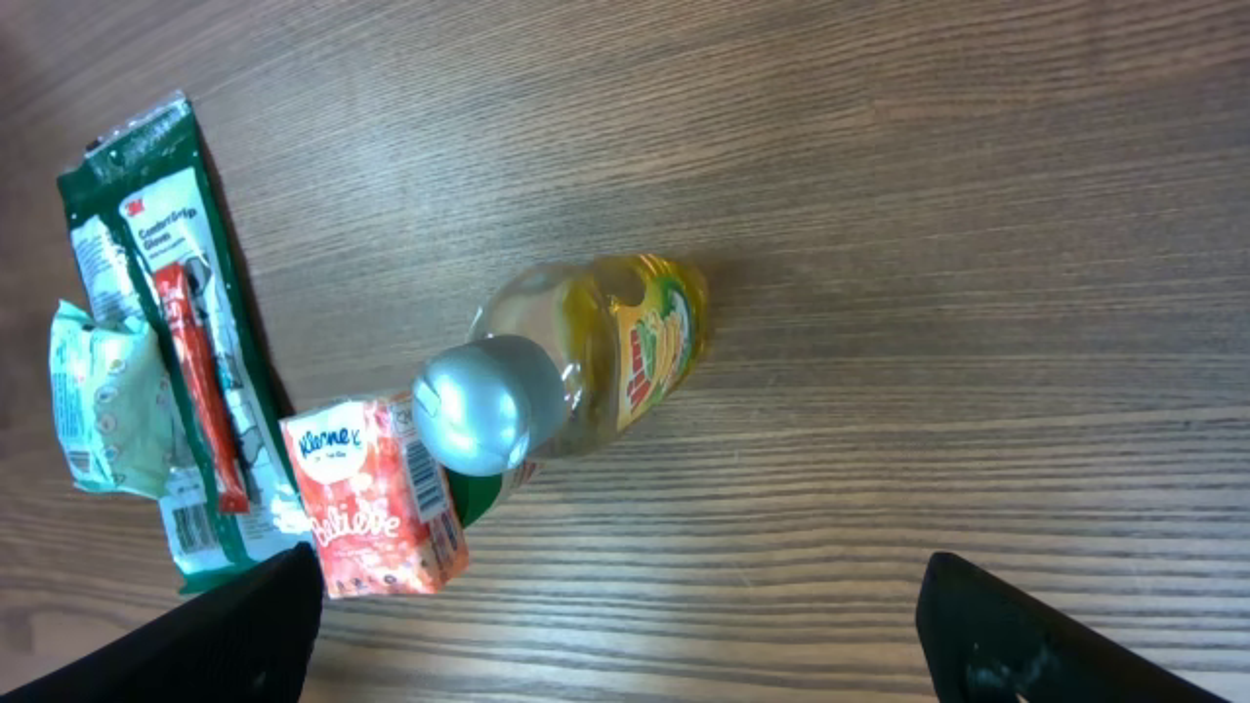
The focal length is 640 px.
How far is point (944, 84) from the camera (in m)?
0.240
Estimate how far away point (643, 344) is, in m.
0.202
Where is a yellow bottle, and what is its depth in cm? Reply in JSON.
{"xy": [588, 334], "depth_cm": 17.2}
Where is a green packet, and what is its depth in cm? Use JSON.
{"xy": [137, 194], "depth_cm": 37.9}
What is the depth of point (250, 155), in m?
0.360
